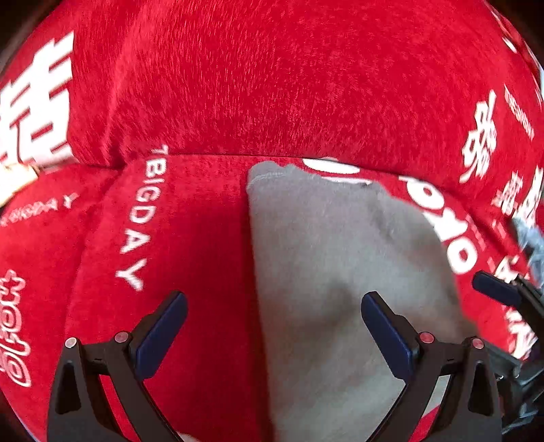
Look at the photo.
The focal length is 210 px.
(1) I'd like the distance from the camera to the red sofa cover at [272, 85].
Solution: About 19.0cm
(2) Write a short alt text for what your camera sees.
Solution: A folded grey cloth item lies on a red, white-patterned fabric cover, with dark gripper fingers reaching in from below.
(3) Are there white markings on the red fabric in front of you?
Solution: Yes, there are.
(4) How far off is the point at [197, 396] from whoever took this picture?
Solution: About 12.0cm
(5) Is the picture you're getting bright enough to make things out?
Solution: Yes, the scene is well lit and the main things in it are easy to make out.
